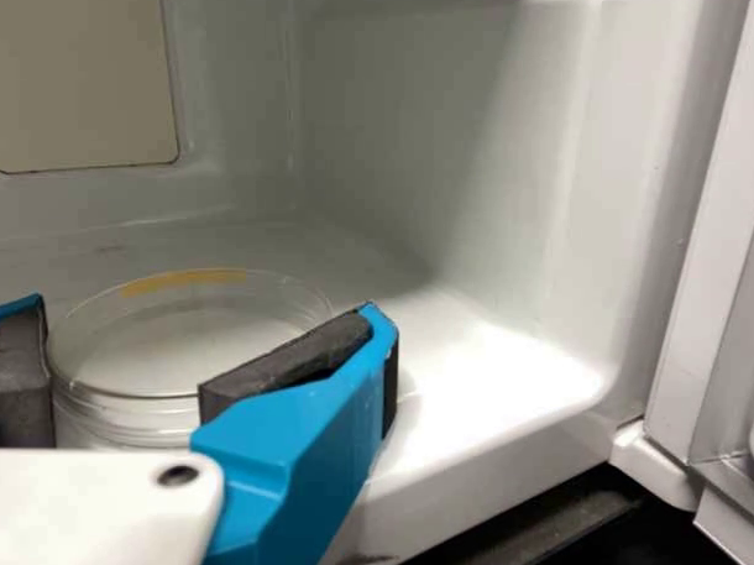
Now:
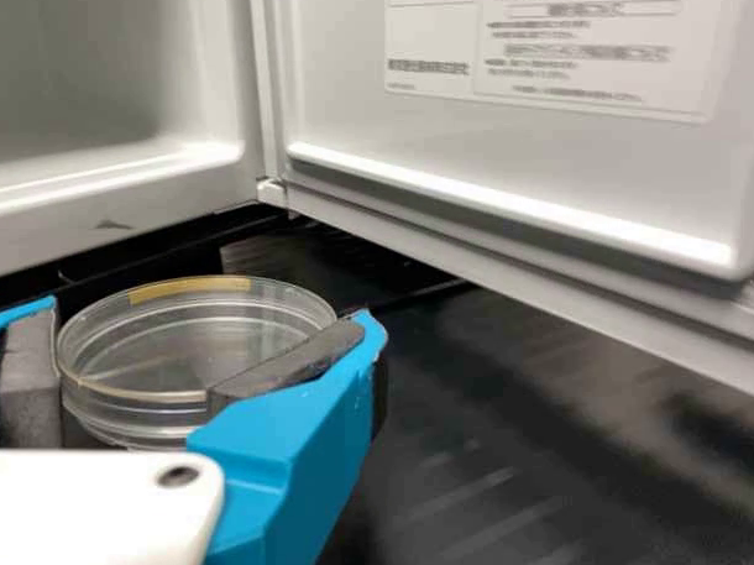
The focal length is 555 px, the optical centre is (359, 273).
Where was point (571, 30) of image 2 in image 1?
out of view
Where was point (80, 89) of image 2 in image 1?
[326, 178]
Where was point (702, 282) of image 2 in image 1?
out of view
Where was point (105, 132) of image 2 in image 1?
[352, 258]
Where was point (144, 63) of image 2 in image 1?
[432, 173]
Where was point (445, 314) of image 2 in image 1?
out of view
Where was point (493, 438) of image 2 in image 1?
out of view
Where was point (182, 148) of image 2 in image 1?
[482, 341]
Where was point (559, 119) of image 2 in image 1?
out of view
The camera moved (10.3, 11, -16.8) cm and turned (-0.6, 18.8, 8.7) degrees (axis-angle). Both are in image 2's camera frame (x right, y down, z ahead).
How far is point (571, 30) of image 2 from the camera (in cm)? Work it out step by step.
Same point in image 1: out of view, so can't triangulate
Estimated depth ~ 19.0 cm
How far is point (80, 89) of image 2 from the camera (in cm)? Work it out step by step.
Same point in image 1: (326, 178)
Lens distortion: small
Without the rotation = (326, 178) rotated by (0.6, -18.8, -8.7) degrees = (117, 185)
Shift in y = 185 - 89 = 96 px
Pixels from centre = 185 - 273 = -88 px
Depth = (focal length * move down - pixels from centre * move ahead) / shift = (555 * 11 - (-88) * (-16.8)) / 96 = (6105 - 1478.4) / 96 = 4626.6 / 96 = 48.2 cm
